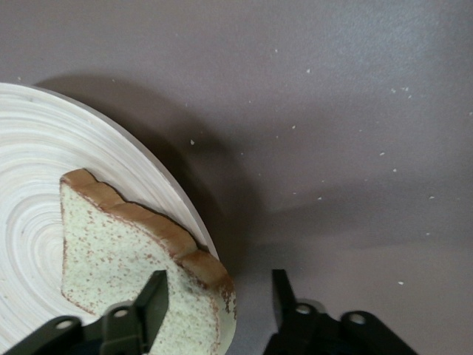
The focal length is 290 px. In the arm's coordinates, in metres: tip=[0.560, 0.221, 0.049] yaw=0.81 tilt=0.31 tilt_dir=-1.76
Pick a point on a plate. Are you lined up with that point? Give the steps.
Plate: at (43, 163)
Going straight down, the gripper lands at: (219, 282)
Error right in the image: about -0.141 m
Error up in the image: about 0.059 m
Image right, in the arm's axes = (cos(yaw), sin(yaw)) = (cos(0.81), sin(0.81)) = (0.689, 0.724)
Image up, in the arm's axes = (-sin(yaw), cos(yaw)) = (-0.724, 0.689)
Move = error right * image right + error up * image up = -0.141 * (0.689, 0.724) + 0.059 * (-0.724, 0.689) = (-0.140, -0.061) m
Goal = tip + move = (0.560, 0.221) + (-0.140, -0.061) = (0.420, 0.160) m
Distance to move = sqrt((-0.140)^2 + (-0.061)^2) = 0.153 m
Lined up (within 0.02 m)? 0.153 >= 0.02, so no
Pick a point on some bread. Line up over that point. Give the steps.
Bread: at (111, 237)
Going straight down, the gripper lands at: (219, 282)
Error right in the image: about -0.072 m
Error up in the image: about 0.019 m
Image right, in the arm's axes = (cos(yaw), sin(yaw)) = (cos(0.81), sin(0.81)) = (0.689, 0.724)
Image up, in the arm's axes = (-sin(yaw), cos(yaw)) = (-0.724, 0.689)
Move = error right * image right + error up * image up = -0.072 * (0.689, 0.724) + 0.019 * (-0.724, 0.689) = (-0.063, -0.039) m
Goal = tip + move = (0.560, 0.221) + (-0.063, -0.039) = (0.497, 0.182) m
Distance to move = sqrt((-0.063)^2 + (-0.039)^2) = 0.074 m
Lined up to begin with (within 0.02 m)? 0.074 >= 0.02, so no
